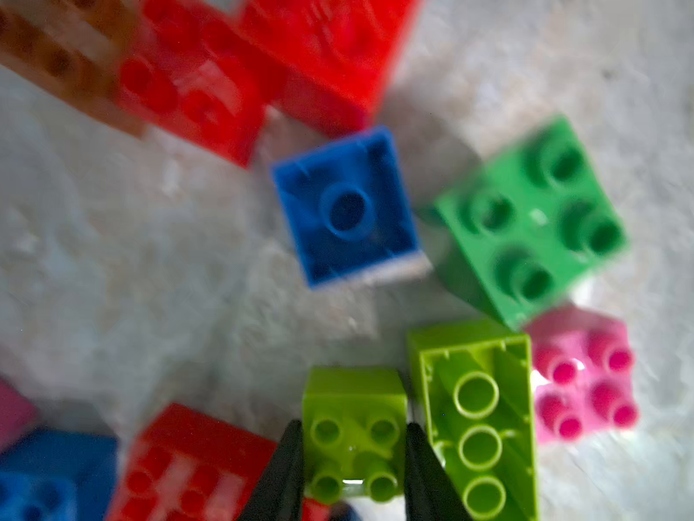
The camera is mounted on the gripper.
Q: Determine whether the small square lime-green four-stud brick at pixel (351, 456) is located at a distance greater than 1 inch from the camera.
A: Yes.
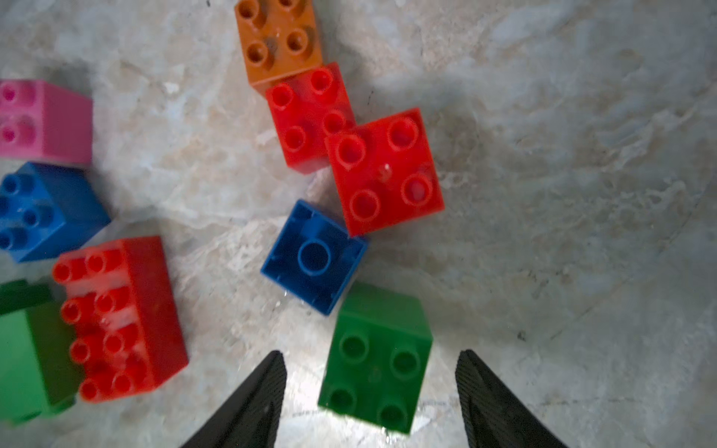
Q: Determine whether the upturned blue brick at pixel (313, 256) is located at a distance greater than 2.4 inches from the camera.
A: Yes.
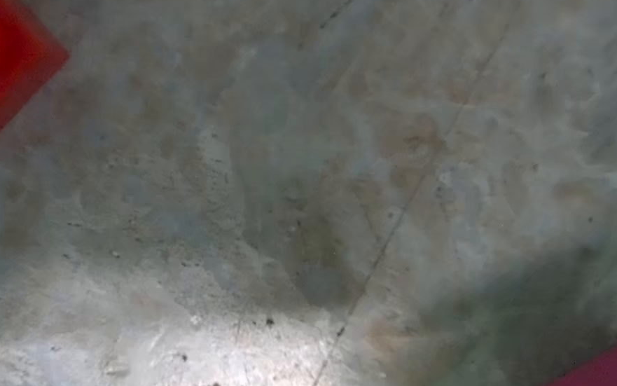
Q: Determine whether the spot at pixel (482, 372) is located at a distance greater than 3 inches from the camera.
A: Yes.
